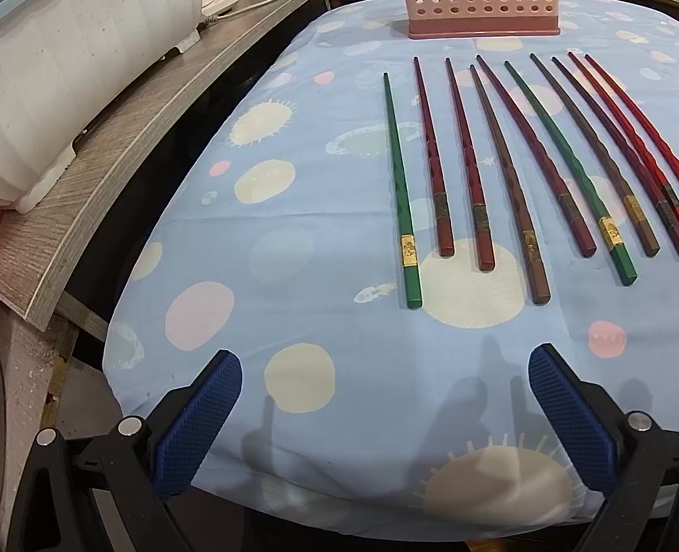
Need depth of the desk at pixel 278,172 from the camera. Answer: Looks like 9.8 inches.
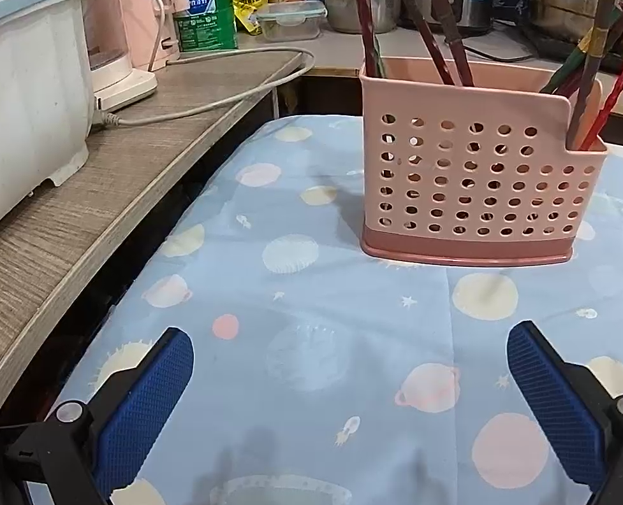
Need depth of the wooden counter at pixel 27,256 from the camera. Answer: Looks like 9.7 inches.
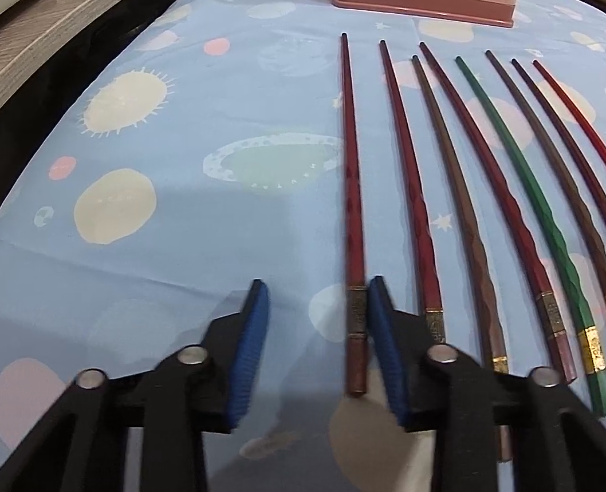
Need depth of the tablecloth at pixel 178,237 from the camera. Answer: Looks like 5.8 inches.
